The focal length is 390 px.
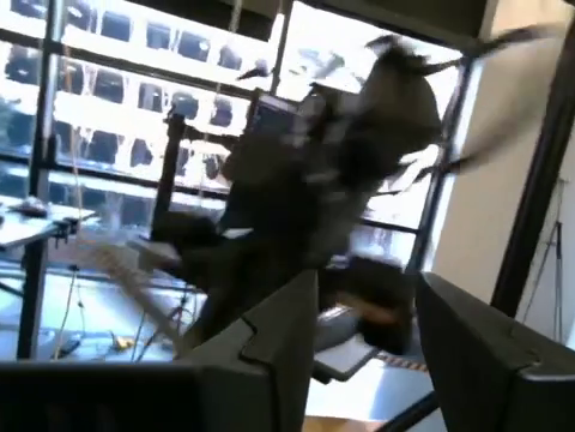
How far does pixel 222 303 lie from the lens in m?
0.235

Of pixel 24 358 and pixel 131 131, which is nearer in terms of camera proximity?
pixel 24 358

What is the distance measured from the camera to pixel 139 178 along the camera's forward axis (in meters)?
3.241

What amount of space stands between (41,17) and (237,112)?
1490mm

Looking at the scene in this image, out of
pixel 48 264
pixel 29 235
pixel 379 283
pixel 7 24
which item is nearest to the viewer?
pixel 379 283

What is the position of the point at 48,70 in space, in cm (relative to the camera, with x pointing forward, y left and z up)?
(304.8, 174.5, 107.1)

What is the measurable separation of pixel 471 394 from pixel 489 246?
3669 mm

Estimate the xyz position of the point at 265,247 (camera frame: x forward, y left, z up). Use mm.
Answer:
(232, 12, -19)

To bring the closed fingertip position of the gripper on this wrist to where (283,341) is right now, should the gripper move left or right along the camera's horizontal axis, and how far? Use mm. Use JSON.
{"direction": "left", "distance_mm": 23}

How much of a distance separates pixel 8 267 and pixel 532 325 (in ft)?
13.871

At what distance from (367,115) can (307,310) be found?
0.559 ft

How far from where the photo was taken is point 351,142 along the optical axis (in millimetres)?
242

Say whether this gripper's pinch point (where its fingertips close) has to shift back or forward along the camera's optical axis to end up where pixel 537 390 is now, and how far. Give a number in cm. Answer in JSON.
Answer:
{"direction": "back", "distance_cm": 5.8}

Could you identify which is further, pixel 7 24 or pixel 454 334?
pixel 7 24

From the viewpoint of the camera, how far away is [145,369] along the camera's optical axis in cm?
3.7

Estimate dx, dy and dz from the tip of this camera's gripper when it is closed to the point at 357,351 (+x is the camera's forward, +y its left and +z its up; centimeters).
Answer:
(82.4, -15.0, -31.0)

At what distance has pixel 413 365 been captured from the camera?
105.25 inches

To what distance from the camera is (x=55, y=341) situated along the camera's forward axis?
7.588ft

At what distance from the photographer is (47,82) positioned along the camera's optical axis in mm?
3067

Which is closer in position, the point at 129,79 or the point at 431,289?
the point at 431,289

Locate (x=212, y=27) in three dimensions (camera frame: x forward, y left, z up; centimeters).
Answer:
(306.3, 56.7, 145.2)

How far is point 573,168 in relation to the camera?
2.928m

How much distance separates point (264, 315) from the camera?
7.7 centimetres

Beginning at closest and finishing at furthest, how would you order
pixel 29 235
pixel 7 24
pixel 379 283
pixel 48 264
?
pixel 379 283, pixel 29 235, pixel 48 264, pixel 7 24

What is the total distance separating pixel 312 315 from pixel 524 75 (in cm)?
372.9

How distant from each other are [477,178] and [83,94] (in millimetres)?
3229

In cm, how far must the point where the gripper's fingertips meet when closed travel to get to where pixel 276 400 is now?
5.2
